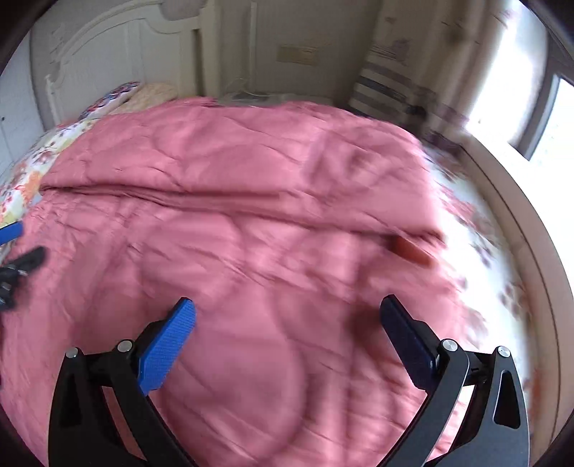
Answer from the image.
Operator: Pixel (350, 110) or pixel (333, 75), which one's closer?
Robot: Pixel (350, 110).
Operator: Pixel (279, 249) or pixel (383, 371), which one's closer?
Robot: Pixel (383, 371).
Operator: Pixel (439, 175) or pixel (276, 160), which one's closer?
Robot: Pixel (276, 160).
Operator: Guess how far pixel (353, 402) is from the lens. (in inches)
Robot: 3.1 inches.
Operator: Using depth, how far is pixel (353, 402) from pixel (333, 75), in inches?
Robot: 41.5 inches.
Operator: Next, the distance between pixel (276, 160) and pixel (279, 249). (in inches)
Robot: 2.6 inches.
